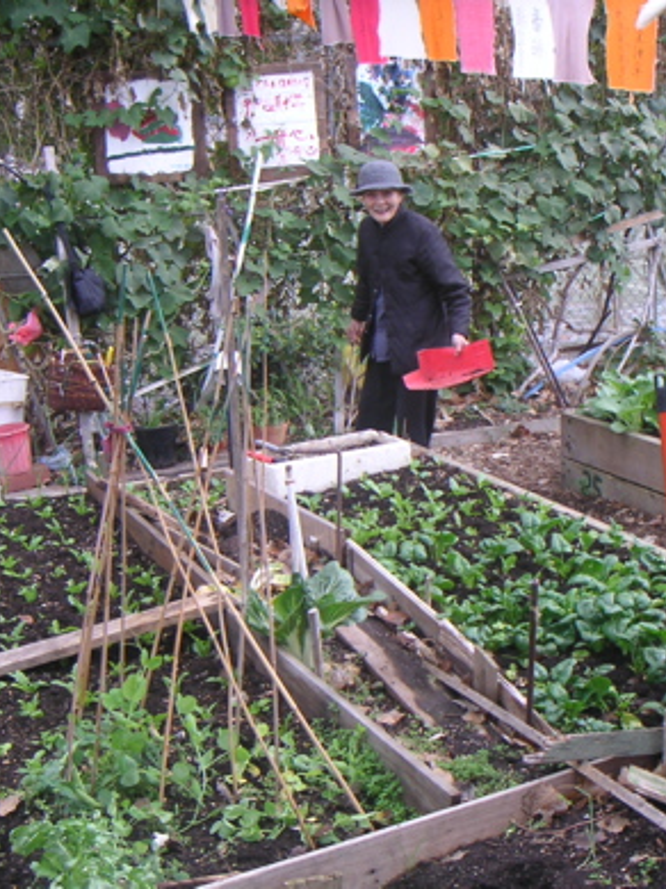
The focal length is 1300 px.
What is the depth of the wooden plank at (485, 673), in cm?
364.5
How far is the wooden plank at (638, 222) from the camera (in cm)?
740.0
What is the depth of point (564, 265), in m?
7.38
